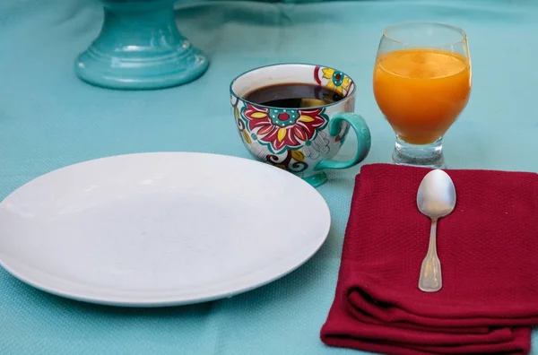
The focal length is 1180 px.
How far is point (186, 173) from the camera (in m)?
1.057
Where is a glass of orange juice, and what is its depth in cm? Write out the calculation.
Location: (422, 88)
Endpoints: (419, 165), (424, 23)
Span in pixels = √((424 − 419)² + (165 − 23)²) = 142 px
Actual span ≈ 12.9 cm
Distance from the camera = focal length × actual span ÷ span in pixels = 1180 × 12.9 ÷ 142 = 107.2 cm
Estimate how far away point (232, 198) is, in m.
1.019
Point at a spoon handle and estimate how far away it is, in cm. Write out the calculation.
Location: (431, 265)
Endpoints: (429, 291), (434, 220)
Span in pixels = √((434 − 429)² + (291 − 220)²) = 71 px
Actual span ≈ 5.5 cm
Distance from the camera = focal length × actual span ÷ span in pixels = 1180 × 5.5 ÷ 71 = 91.4 cm
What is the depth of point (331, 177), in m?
1.105
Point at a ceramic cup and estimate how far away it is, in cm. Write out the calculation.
Location: (299, 126)
Endpoints: (229, 90), (368, 151)
Span in pixels = √((368 − 229)² + (151 − 90)²) = 152 px
Actual span ≈ 13.5 cm
Distance from the camera = focal length × actual span ÷ span in pixels = 1180 × 13.5 ÷ 152 = 104.8 cm
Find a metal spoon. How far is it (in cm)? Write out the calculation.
Location: (435, 210)
Endpoints: (429, 291), (438, 169)
Span in pixels = √((438 − 429)² + (291 − 169)²) = 122 px
Actual span ≈ 10.1 cm
Distance from the camera = focal length × actual span ÷ span in pixels = 1180 × 10.1 ÷ 122 = 97.7 cm
